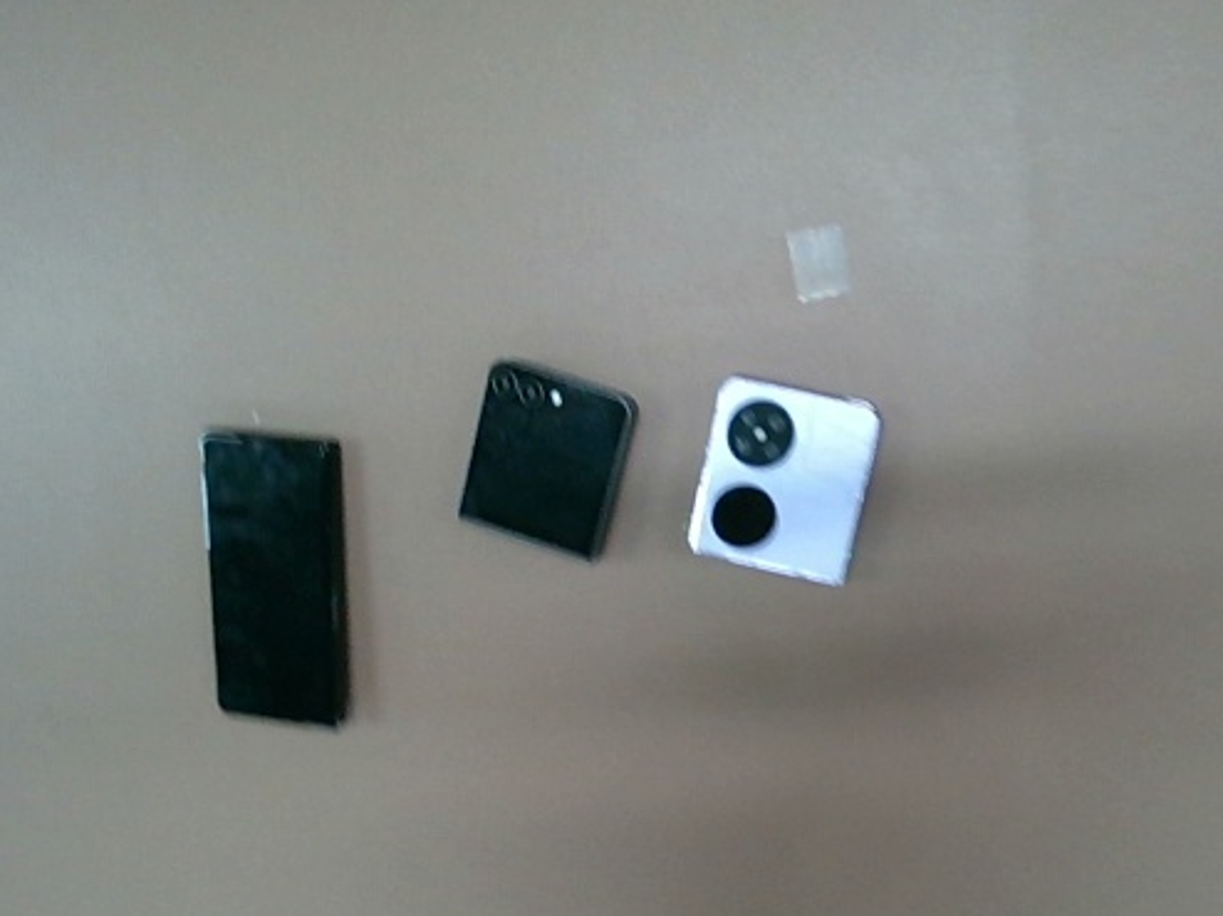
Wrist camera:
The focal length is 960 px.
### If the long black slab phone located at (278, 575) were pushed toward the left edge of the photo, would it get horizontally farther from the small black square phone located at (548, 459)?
yes

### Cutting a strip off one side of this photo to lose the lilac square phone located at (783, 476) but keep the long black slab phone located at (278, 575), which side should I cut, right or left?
right

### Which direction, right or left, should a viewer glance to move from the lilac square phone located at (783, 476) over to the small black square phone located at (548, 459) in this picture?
left

